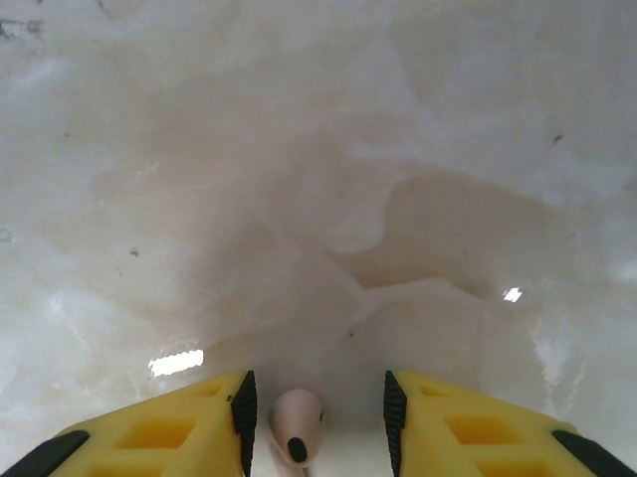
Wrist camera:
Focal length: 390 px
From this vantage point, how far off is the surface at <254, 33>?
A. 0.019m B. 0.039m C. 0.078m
C.
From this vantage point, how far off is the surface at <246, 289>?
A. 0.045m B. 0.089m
B.
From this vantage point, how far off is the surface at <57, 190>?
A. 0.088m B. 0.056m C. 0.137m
A.
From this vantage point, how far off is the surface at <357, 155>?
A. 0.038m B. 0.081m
B.
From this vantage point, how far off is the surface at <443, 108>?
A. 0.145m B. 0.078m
B.
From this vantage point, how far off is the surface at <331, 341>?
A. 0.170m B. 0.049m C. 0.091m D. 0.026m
C.
